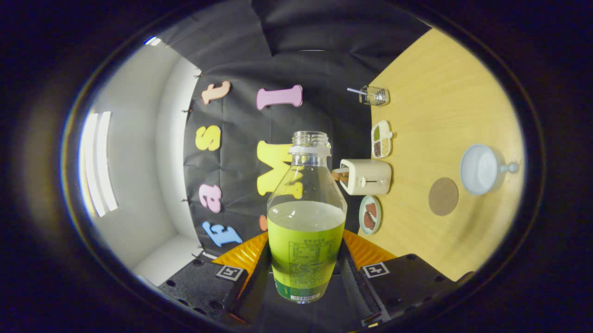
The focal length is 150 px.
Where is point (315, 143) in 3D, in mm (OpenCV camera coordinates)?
(10, -22, 106)

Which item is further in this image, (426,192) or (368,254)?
(426,192)

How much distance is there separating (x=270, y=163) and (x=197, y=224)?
0.932m

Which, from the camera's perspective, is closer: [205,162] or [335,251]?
[335,251]

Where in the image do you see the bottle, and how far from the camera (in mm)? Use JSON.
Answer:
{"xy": [306, 222], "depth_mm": 91}

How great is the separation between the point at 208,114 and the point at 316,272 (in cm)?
105.3

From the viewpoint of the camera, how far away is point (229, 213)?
867 mm

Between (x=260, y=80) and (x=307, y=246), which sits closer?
(x=307, y=246)

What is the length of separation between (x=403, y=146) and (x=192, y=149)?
117.8 cm

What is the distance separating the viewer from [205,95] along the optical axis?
0.744m

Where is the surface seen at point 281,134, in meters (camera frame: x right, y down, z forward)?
(-0.099, -0.211, 0.760)

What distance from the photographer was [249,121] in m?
0.759

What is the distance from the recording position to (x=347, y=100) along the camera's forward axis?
688mm

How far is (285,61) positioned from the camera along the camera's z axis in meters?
0.675

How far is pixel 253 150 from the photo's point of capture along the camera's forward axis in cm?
78.4

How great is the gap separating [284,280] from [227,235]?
1.060 metres

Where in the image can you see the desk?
(439, 92)

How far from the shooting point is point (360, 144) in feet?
2.357

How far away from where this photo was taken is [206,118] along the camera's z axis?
2.554 ft
